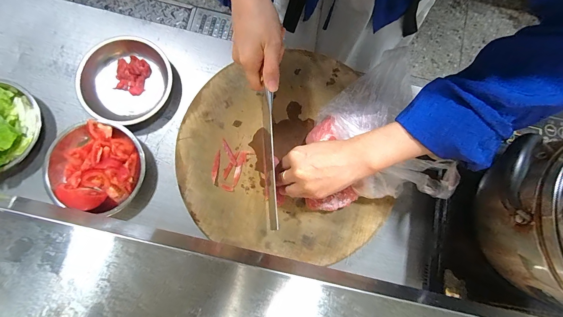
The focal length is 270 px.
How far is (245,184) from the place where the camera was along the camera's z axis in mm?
422

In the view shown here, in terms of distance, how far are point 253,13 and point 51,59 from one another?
398 millimetres

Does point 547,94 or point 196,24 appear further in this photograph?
point 196,24

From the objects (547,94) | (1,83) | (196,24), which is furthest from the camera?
(196,24)

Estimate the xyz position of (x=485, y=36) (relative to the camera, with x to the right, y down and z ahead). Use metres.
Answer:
(1.002, -0.598, 1.344)

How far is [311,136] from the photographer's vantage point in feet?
1.34

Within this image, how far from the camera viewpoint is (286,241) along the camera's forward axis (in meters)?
0.41

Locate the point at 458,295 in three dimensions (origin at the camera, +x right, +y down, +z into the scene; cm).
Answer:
(24.7, 19.1, 38.3)

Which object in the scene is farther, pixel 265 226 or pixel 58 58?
pixel 58 58

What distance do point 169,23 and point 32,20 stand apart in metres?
0.91

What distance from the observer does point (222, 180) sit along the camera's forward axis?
1.373 feet

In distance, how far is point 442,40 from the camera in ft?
4.37

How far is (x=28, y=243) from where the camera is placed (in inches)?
6.27

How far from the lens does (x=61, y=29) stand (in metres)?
0.48

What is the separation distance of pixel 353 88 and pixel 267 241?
26.0 cm

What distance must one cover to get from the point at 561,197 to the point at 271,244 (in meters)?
0.34

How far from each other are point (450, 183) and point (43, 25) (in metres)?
0.70

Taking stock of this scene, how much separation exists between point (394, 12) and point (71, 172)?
631 mm

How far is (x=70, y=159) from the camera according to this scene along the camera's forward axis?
1.430ft

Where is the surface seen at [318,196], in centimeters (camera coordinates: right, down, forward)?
(4.6, 4.7, 34.3)

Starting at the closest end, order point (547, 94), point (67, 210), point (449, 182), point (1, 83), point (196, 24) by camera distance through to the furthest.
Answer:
point (547, 94) → point (449, 182) → point (67, 210) → point (1, 83) → point (196, 24)

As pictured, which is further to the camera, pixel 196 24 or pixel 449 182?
pixel 196 24

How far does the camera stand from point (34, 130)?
17.60 inches
